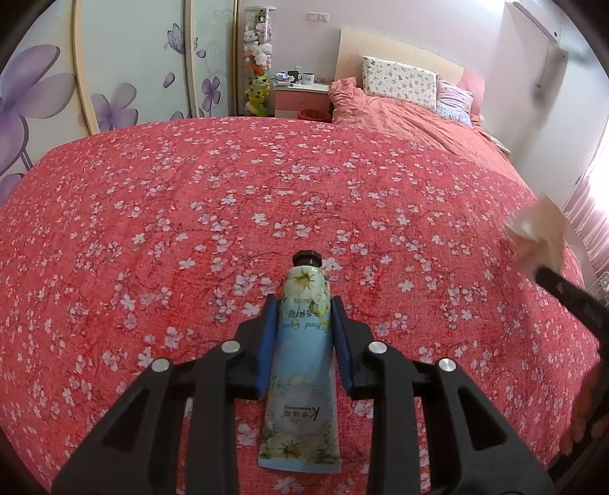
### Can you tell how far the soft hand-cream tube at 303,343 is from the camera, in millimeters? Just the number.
98

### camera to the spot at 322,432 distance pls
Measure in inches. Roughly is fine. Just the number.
3

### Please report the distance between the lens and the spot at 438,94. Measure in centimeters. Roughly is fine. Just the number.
142

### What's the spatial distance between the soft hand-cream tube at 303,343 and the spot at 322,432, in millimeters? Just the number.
42

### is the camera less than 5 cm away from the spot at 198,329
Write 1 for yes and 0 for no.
0

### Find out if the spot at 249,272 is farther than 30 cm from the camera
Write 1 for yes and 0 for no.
0

